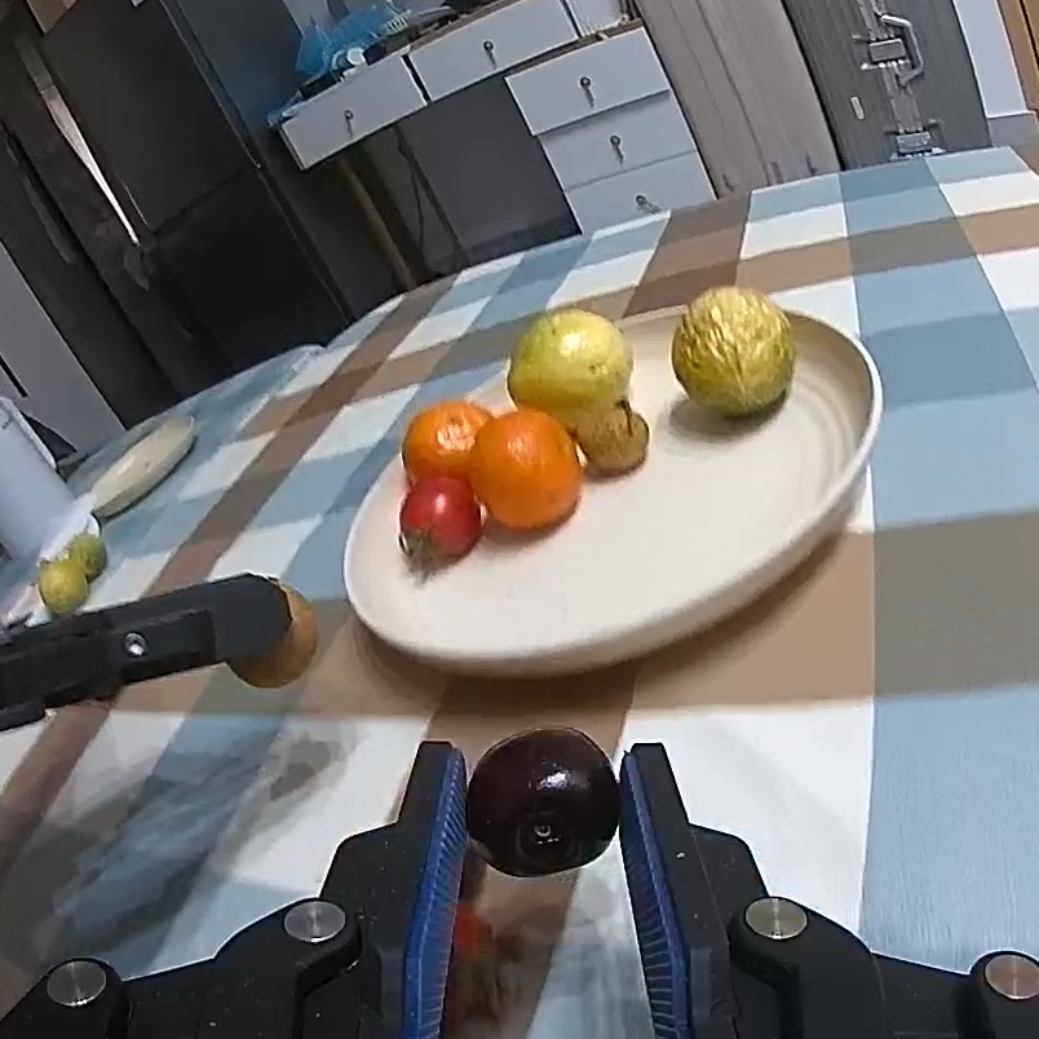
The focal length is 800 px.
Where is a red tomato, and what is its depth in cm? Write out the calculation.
Pixel: (440, 514)
Edge pixels: (440, 476), (440, 566)
Span in the image = 566 - 476 = 90 px
Actual span ~ 3.6 cm
Distance from the camera = focal length * actual span / span in the image = 800 * 3.6 / 90 = 32.0 cm
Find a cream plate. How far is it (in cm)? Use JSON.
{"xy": [663, 549], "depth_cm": 26.8}
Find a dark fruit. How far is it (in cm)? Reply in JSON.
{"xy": [540, 794], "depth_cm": 12.3}
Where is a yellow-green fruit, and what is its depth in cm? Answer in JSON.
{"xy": [734, 345], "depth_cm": 27.6}
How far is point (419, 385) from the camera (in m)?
0.510
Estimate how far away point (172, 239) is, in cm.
241.7
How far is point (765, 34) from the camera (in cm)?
146.5
